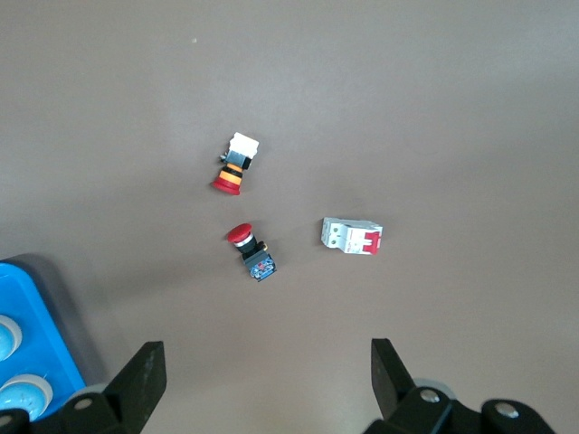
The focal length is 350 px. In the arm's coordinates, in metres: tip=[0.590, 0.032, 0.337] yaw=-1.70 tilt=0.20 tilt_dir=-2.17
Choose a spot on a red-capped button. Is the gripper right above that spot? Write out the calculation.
Red-capped button: pixel (240, 232)
Where the gripper would land: (238, 212)
Gap right in the image: about 0.001 m
Gap up in the image: about -0.024 m
Image right, in the arm's axes = (cos(yaw), sin(yaw)) = (cos(-1.70), sin(-1.70)) = (-0.129, -0.992)
Image up, in the arm's axes = (-sin(yaw), cos(yaw)) = (0.992, -0.129)
Move = gap right * image right + gap up * image up = 0.001 * (-0.129, -0.992) + (-0.024) * (0.992, -0.129) = (-0.024, 0.002) m
New position = tip + move = (0.590, 0.032) + (-0.024, 0.002) = (0.566, 0.034) m
Distance to move = sqrt((-0.024)^2 + 0.002^2) = 0.024 m
Lined up (within 0.02 m)? 0.024 >= 0.02, so no
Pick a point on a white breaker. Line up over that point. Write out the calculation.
White breaker: pixel (356, 237)
Where the gripper would land: (238, 212)
Gap right in the image: about 0.153 m
Gap up in the image: about -0.030 m
Image right, in the arm's axes = (cos(yaw), sin(yaw)) = (cos(-1.70), sin(-1.70)) = (-0.129, -0.992)
Image up, in the arm's axes = (-sin(yaw), cos(yaw)) = (0.992, -0.129)
Move = gap right * image right + gap up * image up = 0.153 * (-0.129, -0.992) + (-0.030) * (0.992, -0.129) = (-0.049, -0.148) m
New position = tip + move = (0.590, 0.032) + (-0.049, -0.148) = (0.541, -0.116) m
Distance to move = sqrt((-0.049)^2 + (-0.148)^2) = 0.156 m
Already lined up (within 0.02 m)? 0.156 >= 0.02, so no
